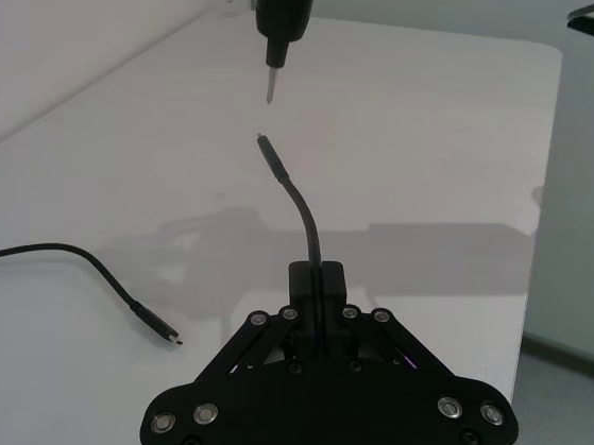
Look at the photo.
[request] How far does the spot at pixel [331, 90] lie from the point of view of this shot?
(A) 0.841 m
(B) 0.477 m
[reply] B
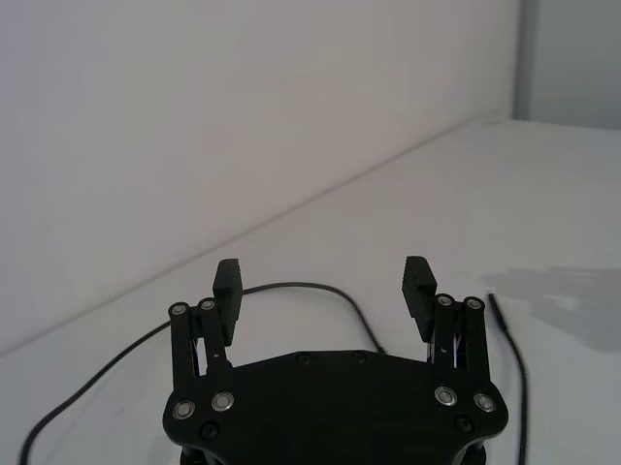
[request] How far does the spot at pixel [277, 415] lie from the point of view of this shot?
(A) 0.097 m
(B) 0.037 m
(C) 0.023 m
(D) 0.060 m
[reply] A
